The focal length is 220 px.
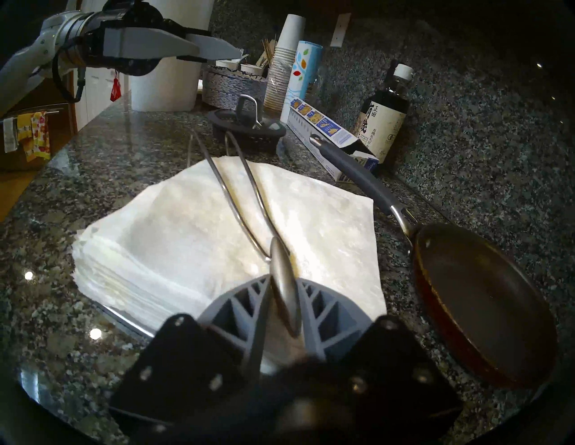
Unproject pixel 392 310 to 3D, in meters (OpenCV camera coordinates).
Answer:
(0.095, 0.078, 0.181)

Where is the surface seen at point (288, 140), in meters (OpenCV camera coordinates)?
(0.011, -0.183, 0.488)

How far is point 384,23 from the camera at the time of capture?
443 millimetres

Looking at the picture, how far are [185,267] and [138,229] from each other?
0.041 m

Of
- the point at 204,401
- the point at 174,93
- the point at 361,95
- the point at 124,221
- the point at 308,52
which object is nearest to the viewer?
the point at 204,401

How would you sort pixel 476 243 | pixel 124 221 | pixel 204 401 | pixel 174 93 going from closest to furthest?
1. pixel 204 401
2. pixel 124 221
3. pixel 476 243
4. pixel 174 93

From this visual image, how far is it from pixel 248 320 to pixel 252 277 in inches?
1.64

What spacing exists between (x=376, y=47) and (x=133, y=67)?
0.564 meters

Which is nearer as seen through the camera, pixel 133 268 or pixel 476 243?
pixel 133 268

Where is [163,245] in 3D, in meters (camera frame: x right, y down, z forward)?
(-0.068, 0.014, 0.120)

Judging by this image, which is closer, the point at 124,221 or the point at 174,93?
the point at 124,221

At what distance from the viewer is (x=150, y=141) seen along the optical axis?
0.322 metres

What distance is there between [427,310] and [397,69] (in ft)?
1.260

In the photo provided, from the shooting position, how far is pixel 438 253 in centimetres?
23.4

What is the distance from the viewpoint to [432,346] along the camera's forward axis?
0.158 meters

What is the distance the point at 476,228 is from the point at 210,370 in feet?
1.400

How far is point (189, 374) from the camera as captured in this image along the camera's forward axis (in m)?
0.052

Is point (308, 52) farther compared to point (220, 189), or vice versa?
point (308, 52)

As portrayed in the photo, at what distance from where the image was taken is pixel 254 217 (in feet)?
0.539

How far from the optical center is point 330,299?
9.5 centimetres

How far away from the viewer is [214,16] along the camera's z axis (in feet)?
2.537

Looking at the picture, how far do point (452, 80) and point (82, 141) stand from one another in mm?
629

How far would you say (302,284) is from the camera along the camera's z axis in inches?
4.34
